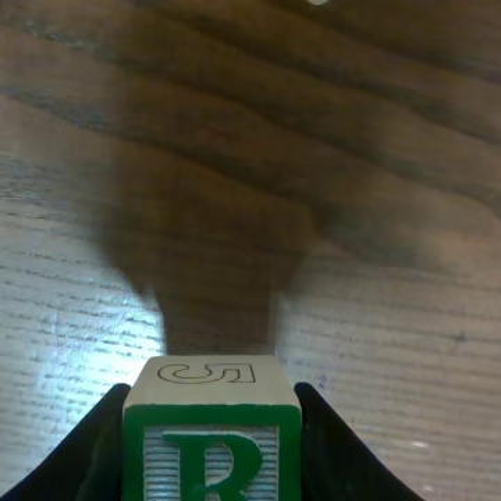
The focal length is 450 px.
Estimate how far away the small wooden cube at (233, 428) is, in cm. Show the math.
Physical size ≈ 2.8 cm
Opposite edges: (124, 428), (299, 428)
Size in the image = 299 − 124 = 175 px
Depth = focal length × physical size / size in the image = 450 × 2.8 / 175 = 7.2 cm
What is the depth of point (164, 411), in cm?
7.1
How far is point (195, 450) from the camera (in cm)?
7.1
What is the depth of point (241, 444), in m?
0.07
